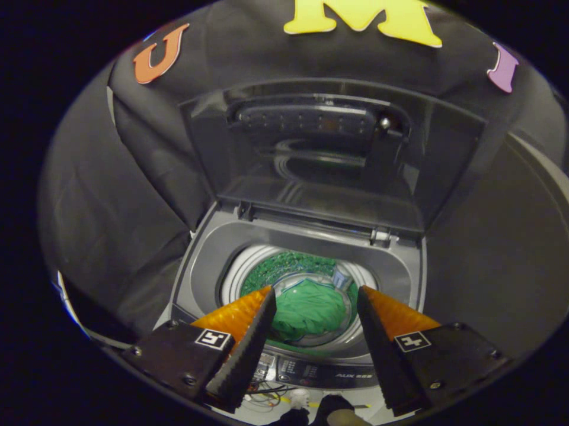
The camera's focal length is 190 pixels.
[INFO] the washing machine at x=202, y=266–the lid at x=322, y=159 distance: 265 mm
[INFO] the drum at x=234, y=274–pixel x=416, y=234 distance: 322 mm
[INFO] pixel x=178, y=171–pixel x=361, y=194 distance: 833 mm
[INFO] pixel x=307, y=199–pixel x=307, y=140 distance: 104 mm
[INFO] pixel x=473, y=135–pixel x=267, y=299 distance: 263 mm
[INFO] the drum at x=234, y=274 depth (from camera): 332 mm
